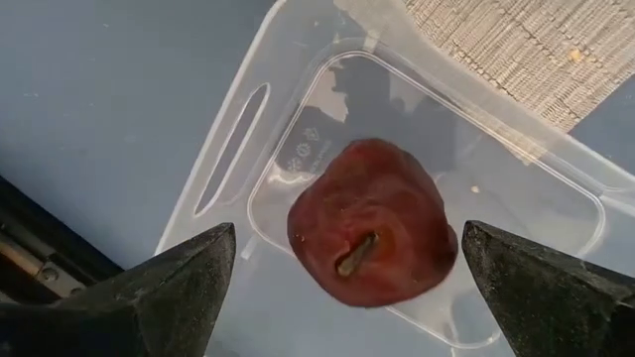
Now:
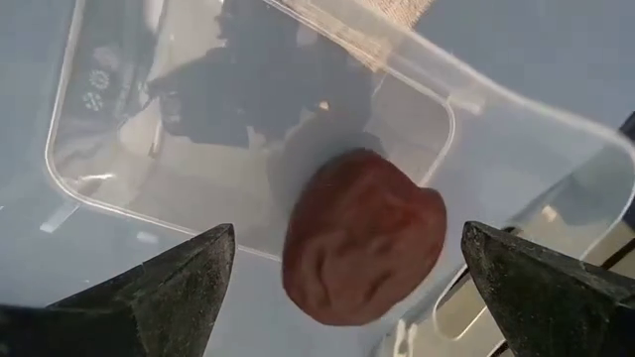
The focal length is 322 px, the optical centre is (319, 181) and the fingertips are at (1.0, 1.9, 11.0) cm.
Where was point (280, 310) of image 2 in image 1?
out of view
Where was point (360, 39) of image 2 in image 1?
[517, 136]
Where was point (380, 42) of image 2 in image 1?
[536, 141]
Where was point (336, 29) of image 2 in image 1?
[496, 126]
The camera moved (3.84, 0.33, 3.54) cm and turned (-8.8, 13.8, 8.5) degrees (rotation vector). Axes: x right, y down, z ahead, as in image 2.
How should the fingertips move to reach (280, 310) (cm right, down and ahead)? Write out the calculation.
In image 1: out of view, so can't triangulate
Estimated depth ≈ 21.7 cm
Right of the camera = (x - centre x) * depth / focal length = (280 - 319) * 21.7 / 322 = -2.6 cm
Down from the camera = (y - centre y) * depth / focal length = (310 - 181) * 21.7 / 322 = 8.7 cm
Offset = (right, down, depth) - fingertips = (-2.6, 8.7, 21.7) - (1.0, 1.9, 11.0) = (-3.6, 6.8, 10.7) cm
If I closed now, would that point be between the fingertips? no
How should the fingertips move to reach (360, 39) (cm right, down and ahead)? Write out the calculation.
In image 1: (517, 136)
Lens distortion: small
Without the rotation = (517, 136) rotated by (8.8, -13.8, -8.5) degrees = (416, 70)
Parallax in x = 416 - 360 = 56 px
Pixels from centre = 416 - 319 = 97 px
Depth = (focal length * move right - pixels from centre * move ahead) / parallax = (322 * 3.84 - 97 * 3.54) / 56 = (1236.48 - 343.38) / 56 = 893.1 / 56 = 15.9 cm
Right of the camera = (x - centre x) * depth / focal length = (360 - 319) * 15.9 / 322 = 2.0 cm
Down from the camera = (y - centre y) * depth / focal length = (39 - 181) * 15.9 / 322 = -7.0 cm
Offset = (right, down, depth) - fingertips = (2.0, -7.0, 15.9) - (1.0, 1.9, 11.0) = (1.0, -8.9, 4.9) cm
If I closed now, would that point be between the fingertips? no
